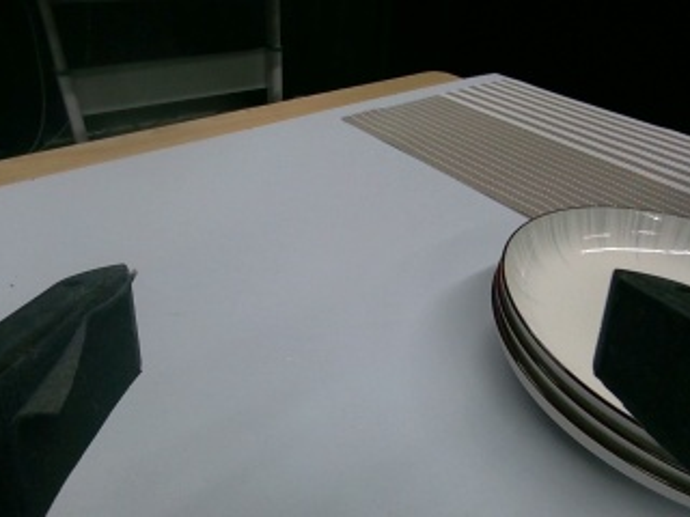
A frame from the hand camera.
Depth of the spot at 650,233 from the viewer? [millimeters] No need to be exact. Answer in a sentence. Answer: The spot at 650,233 sits 297 mm from the camera.
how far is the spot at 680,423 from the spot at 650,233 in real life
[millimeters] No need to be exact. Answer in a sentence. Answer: The real-world distance between the spot at 650,233 and the spot at 680,423 is approximately 260 mm.
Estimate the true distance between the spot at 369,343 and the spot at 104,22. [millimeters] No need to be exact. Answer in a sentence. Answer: distance from the spot at 369,343 to the spot at 104,22 is roughly 1587 mm
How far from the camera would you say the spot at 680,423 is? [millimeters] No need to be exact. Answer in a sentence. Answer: The spot at 680,423 has a depth from the camera of 78 mm.
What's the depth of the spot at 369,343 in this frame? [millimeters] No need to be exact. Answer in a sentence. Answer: The camera's distance to the spot at 369,343 comes out to 256 mm.
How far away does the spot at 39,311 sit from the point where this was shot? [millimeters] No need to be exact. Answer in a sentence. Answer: The depth of the spot at 39,311 is 64 mm.
